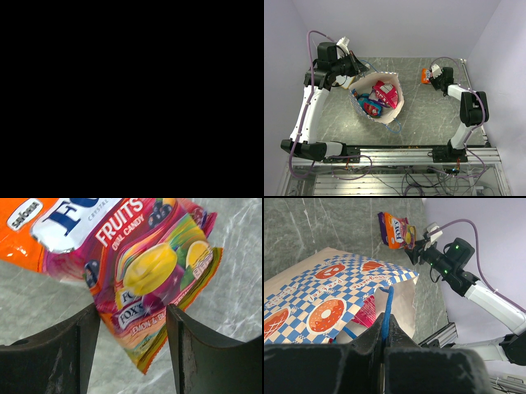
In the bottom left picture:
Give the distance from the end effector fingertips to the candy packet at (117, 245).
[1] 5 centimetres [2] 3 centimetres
1
